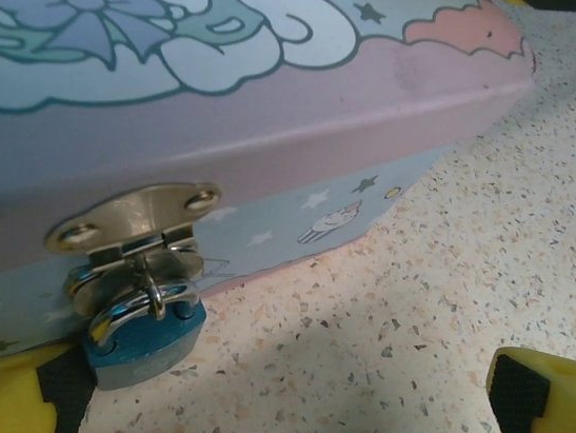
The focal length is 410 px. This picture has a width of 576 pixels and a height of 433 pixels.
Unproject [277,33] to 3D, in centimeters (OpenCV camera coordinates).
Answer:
(-0.2, -2.8, 6.3)

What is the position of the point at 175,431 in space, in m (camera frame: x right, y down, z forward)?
(-0.027, 0.052, 0.097)

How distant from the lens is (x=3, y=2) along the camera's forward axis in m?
0.050

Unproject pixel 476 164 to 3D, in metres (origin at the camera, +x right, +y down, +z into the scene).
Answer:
(0.082, -0.023, 0.180)

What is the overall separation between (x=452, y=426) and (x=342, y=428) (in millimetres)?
35

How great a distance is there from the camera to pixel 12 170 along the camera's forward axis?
4.3 cm

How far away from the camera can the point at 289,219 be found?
0.090 m

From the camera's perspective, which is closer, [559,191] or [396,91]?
[396,91]

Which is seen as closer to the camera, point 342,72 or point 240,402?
point 342,72

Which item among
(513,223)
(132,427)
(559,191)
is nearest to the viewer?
(132,427)

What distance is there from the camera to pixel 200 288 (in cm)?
10.3

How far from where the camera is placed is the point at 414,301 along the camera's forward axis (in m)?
0.136

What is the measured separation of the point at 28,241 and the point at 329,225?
0.236ft

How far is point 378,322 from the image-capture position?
12.8cm

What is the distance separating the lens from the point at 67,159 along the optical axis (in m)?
0.045

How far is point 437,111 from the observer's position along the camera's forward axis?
0.072 metres

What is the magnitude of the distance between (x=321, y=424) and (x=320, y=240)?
49mm

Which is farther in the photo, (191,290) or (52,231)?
(191,290)

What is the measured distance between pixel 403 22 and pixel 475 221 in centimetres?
10.9

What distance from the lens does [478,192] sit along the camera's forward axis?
172 millimetres

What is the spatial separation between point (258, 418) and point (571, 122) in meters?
0.224

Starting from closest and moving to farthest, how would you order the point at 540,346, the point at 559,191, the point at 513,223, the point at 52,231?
the point at 52,231, the point at 540,346, the point at 513,223, the point at 559,191

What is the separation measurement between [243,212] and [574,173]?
19.4cm
